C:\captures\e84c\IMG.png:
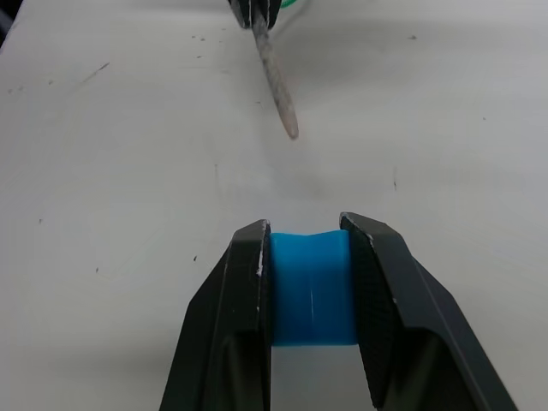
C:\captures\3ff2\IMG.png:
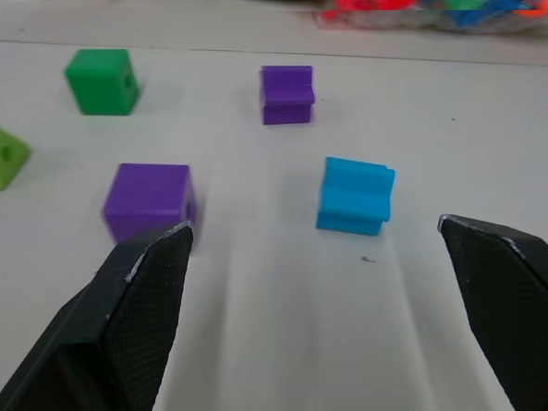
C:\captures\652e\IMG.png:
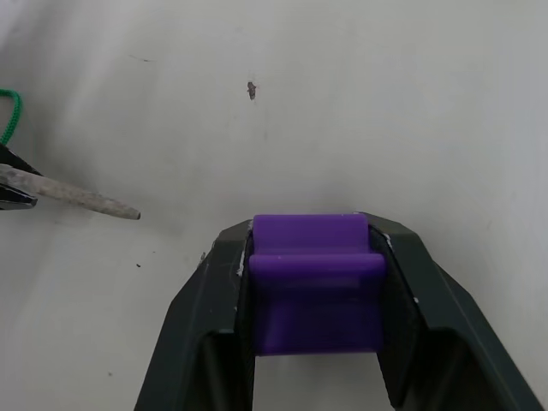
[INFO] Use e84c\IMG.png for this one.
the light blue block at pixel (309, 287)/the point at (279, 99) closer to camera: light blue block at pixel (309, 287)
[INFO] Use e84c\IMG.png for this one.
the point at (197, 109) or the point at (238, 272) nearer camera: point at (238, 272)
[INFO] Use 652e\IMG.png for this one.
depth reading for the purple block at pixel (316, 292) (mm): 73
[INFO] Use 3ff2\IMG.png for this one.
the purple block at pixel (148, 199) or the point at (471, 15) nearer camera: purple block at pixel (148, 199)
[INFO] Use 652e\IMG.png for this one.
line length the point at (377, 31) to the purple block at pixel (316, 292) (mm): 95
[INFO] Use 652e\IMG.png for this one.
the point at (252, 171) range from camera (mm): 109
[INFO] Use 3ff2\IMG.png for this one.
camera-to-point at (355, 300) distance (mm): 149
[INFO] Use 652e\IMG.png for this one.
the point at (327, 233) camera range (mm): 79
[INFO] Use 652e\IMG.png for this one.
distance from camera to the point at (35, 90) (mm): 134
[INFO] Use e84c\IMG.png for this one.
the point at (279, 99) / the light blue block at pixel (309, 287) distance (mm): 84
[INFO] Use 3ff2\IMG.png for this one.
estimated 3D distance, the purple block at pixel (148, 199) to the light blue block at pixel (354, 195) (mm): 87
